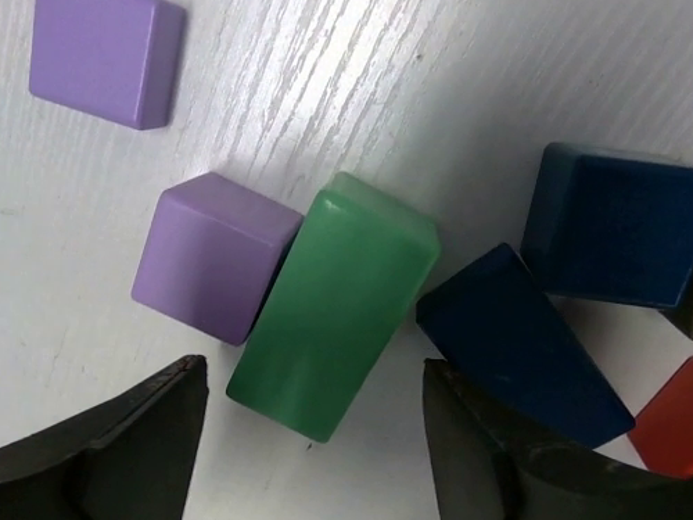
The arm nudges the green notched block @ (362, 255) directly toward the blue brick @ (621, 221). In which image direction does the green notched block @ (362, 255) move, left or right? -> right
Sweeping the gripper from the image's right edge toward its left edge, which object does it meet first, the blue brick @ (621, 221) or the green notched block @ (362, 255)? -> the blue brick
